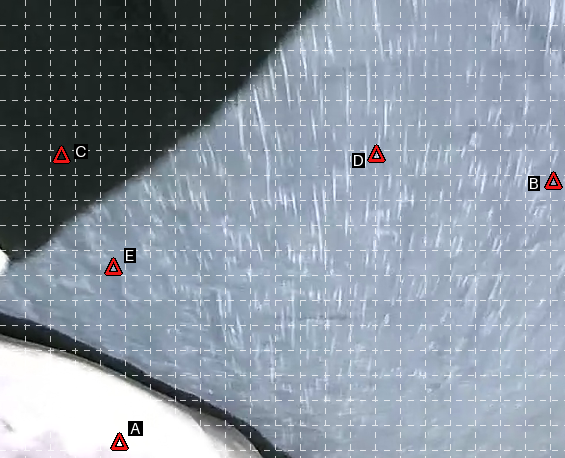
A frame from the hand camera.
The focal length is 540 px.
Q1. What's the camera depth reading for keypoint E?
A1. 276mm

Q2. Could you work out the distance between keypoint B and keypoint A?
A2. 343mm

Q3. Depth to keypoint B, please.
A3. 217mm

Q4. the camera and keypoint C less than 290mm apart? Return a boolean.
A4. true

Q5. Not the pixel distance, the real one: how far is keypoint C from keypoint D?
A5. 126mm

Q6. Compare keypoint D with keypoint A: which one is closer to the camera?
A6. keypoint D

